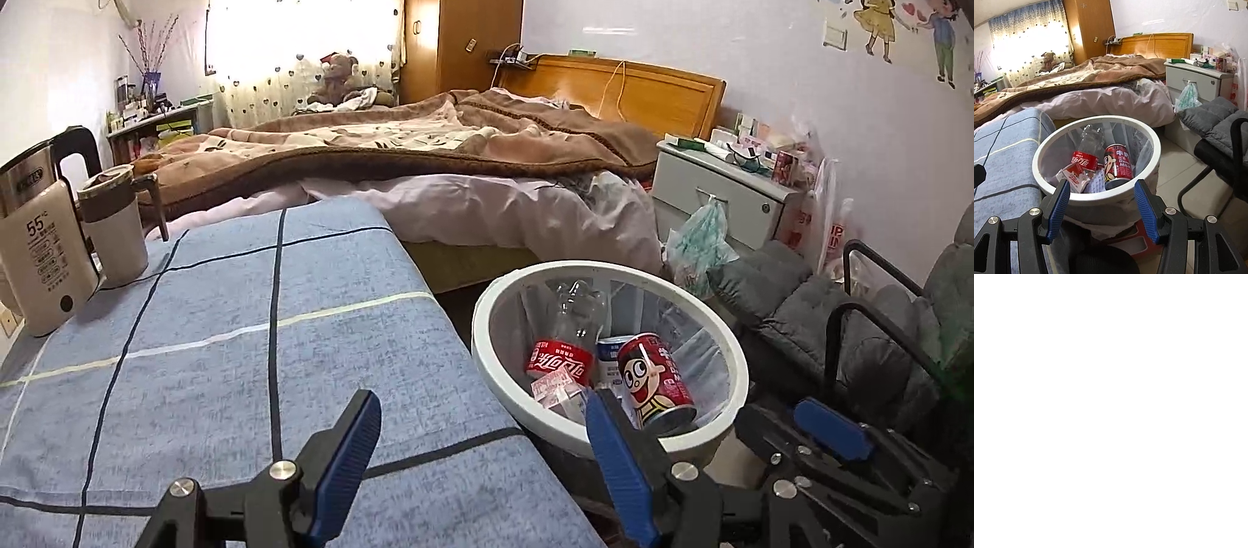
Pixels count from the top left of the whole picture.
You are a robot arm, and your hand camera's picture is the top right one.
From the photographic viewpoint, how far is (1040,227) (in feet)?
0.205

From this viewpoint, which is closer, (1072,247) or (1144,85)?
(1072,247)

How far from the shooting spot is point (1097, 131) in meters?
0.380

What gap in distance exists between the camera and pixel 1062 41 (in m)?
2.285

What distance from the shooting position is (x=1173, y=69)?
0.784 meters

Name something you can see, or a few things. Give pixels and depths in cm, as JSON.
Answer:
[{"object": "white bin", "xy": [1152, 138], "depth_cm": 26.7}]

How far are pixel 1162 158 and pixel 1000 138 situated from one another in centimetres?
90.6

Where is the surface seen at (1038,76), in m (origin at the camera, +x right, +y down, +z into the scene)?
(-1.256, -1.094, 2.231)

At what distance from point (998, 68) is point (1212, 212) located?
3464 mm

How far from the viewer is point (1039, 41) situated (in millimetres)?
2139

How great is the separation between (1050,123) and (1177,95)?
0.760 m

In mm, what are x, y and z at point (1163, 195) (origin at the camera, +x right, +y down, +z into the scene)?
(284, 308, 709)

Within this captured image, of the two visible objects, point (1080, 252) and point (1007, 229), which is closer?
point (1007, 229)

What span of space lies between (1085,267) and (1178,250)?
7.93 inches

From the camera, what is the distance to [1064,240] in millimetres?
185

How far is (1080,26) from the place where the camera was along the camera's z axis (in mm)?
1712

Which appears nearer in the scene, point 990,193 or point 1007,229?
point 1007,229

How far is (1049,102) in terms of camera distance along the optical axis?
706 millimetres
